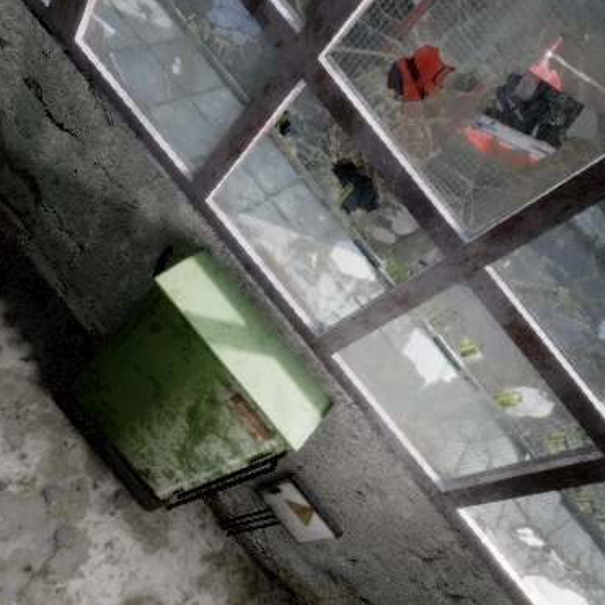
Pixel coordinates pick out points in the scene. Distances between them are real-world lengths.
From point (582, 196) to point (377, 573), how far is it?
3342 mm

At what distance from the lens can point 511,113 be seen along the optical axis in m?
8.80

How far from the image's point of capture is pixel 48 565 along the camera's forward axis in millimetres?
4224

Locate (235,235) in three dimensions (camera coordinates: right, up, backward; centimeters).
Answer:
(-44, 43, -336)

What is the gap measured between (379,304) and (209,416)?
1438 mm

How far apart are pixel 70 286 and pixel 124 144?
178cm

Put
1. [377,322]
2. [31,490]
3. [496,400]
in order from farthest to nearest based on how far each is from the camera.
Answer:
[496,400]
[31,490]
[377,322]

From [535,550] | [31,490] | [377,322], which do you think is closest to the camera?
[377,322]

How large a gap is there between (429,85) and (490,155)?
135 cm

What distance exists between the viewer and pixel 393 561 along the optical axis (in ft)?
13.2

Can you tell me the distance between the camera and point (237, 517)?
4.98 metres

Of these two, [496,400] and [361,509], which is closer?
[361,509]

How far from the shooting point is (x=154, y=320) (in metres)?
3.36

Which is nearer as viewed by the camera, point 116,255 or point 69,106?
point 69,106

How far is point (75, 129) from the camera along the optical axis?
11.8ft

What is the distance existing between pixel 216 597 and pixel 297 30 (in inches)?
191

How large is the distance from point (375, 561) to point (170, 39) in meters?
8.06

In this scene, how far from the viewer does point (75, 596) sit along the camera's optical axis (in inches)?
167

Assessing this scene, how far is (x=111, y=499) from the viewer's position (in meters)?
4.74

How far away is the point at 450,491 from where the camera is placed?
11.2 feet

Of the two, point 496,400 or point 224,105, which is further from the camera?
point 496,400

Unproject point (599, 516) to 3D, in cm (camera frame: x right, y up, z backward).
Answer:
(526, -381, -954)

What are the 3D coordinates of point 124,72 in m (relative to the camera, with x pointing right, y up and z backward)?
(-2.58, 3.31, -7.44)
